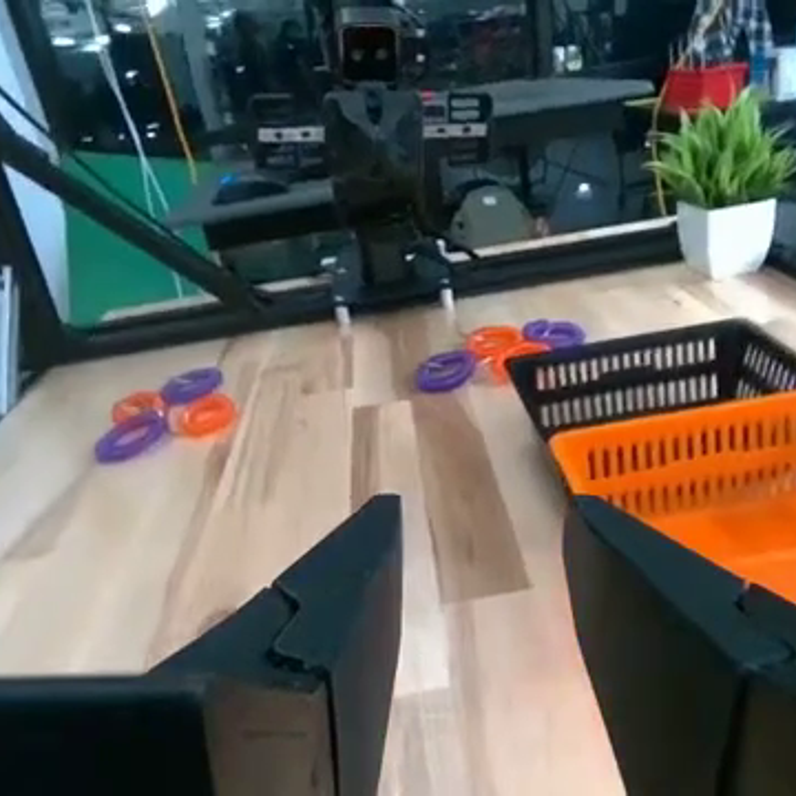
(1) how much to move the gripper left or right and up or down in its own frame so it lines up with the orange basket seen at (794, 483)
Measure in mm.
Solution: Right by 175 millimetres, then down by 109 millimetres.
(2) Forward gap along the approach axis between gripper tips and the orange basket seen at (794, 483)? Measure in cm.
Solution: 22.5 centimetres.
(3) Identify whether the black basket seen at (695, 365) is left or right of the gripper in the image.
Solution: Right.
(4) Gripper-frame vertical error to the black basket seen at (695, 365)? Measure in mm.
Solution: Down by 81 millimetres.
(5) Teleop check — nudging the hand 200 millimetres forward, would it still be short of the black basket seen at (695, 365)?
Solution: Yes.
